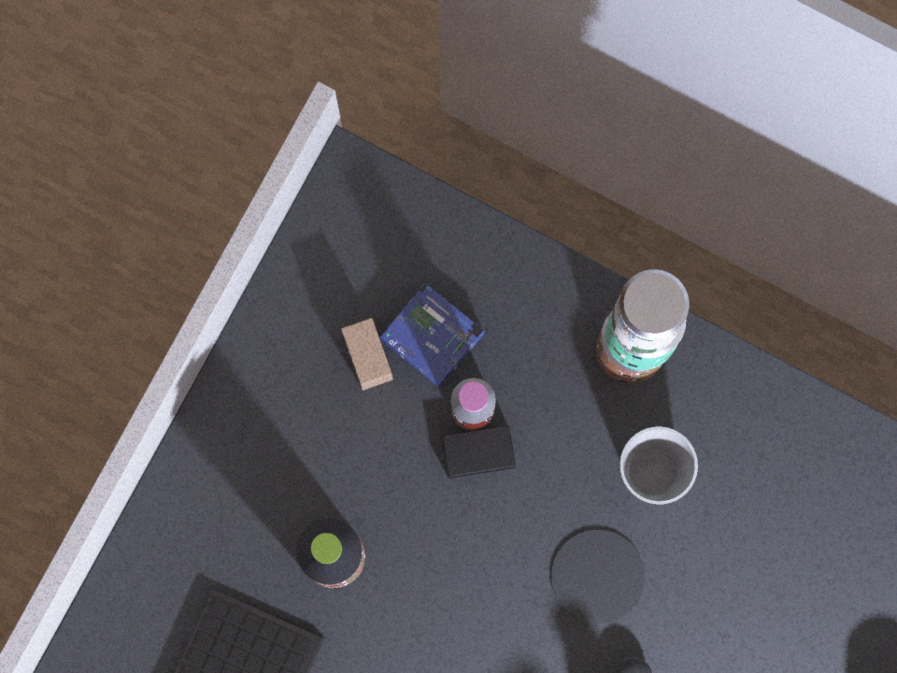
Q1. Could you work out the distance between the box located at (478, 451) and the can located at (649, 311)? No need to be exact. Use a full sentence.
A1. From the box located at (478, 451) to the can located at (649, 311) it is 0.4 m.

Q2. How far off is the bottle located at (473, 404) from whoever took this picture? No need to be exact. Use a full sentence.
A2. The distance from the camera to the bottle located at (473, 404) comes out to 2.7 m.

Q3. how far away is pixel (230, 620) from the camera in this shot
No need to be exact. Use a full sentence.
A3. The estimated depth of pixel (230, 620) from the camera is 2.8 m.

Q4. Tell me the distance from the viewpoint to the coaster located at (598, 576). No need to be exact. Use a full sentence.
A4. The coaster located at (598, 576) is at a depth of 2.8 m.

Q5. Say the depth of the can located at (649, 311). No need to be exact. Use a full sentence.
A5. Along the camera's viewing axis, the can located at (649, 311) is 2.5 m out.

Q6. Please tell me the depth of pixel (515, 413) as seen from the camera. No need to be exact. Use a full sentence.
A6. The camera is separated from pixel (515, 413) by 2.8 m.

